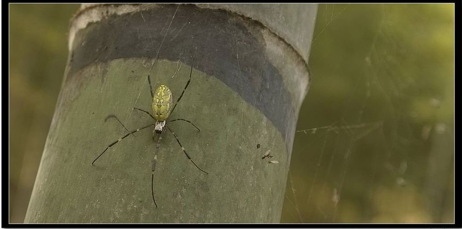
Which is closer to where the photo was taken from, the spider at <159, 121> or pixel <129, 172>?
Pixel <129, 172>

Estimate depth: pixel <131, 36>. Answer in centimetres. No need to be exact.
28 centimetres

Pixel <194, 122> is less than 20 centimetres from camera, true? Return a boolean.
False

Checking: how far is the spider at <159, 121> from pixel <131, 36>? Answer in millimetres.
43 millimetres

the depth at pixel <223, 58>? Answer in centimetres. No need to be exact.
27 centimetres

